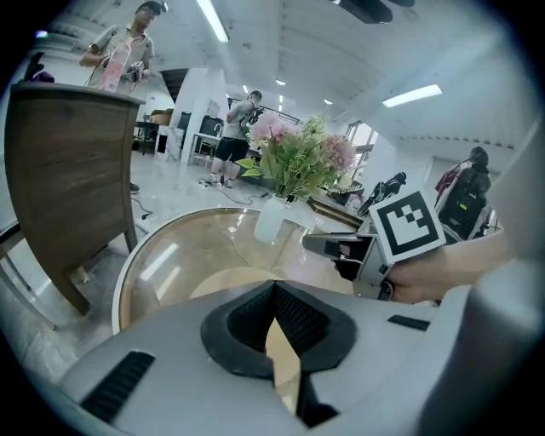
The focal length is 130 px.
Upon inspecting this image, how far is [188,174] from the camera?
193.2 centimetres

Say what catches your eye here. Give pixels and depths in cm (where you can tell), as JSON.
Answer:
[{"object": "dark wooden chair", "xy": [68, 169]}, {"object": "vase", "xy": [269, 220], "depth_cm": 30.4}]

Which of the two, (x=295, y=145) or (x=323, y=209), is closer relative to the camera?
(x=295, y=145)

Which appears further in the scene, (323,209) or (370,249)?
(323,209)

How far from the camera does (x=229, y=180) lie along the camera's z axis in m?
2.08

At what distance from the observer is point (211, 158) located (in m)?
2.57

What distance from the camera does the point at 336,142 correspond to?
0.18 metres

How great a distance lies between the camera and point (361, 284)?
5.25 inches

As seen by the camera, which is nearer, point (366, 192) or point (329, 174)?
point (329, 174)

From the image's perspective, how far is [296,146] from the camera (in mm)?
216

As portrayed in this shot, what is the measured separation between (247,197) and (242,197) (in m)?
0.11

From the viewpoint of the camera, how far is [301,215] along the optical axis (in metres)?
2.18

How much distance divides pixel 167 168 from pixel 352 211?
4.36 meters

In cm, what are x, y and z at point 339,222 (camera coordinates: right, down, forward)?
(150.2, 11.4, 272.2)

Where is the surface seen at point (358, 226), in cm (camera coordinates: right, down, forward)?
(207.1, 22.6, 280.0)

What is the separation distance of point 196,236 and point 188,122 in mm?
3816

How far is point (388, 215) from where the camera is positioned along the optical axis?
0.354 feet

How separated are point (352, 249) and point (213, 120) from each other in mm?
3685
